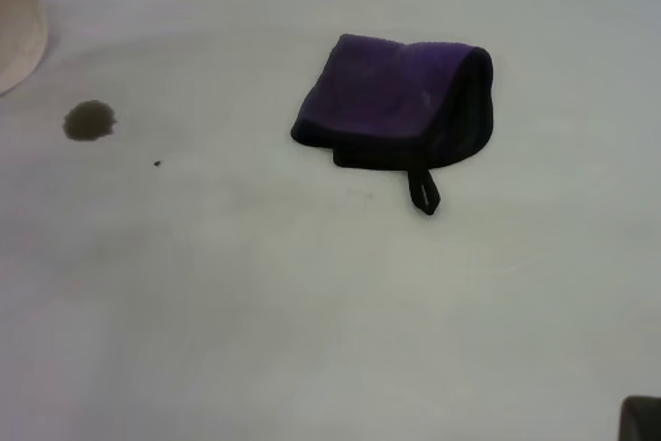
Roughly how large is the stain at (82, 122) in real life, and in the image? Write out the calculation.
True size ≈ 3.6 cm
Opposite edges: (63, 129), (113, 113)
Size in the image = √((113 − 63)² + (129 − 113)²) = 52 px
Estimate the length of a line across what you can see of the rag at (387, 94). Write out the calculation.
True size ≈ 13.7 cm
Opposite edges: (327, 61), (483, 147)
Size in the image = √((483 − 327)² + (147 − 61)²) = 178 px
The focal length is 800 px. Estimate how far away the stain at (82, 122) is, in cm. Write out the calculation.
Distance from the camera = focal length × true size ÷ size in the image = 800 × 3.6 ÷ 52 = 55.4 cm
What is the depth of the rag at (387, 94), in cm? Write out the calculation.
Distance from the camera = focal length × true size ÷ size in the image = 800 × 13.7 ÷ 178 = 61.6 cm
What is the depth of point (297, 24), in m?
0.63
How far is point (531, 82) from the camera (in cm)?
60.2
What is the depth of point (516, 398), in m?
0.48
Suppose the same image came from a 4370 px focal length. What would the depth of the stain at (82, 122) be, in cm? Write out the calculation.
Distance from the camera = focal length × true size ÷ size in the image = 4370 × 3.6 ÷ 52 = 302.5 cm
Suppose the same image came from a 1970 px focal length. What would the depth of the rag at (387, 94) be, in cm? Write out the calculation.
Distance from the camera = focal length × true size ÷ size in the image = 1970 × 13.7 ÷ 178 = 151.6 cm
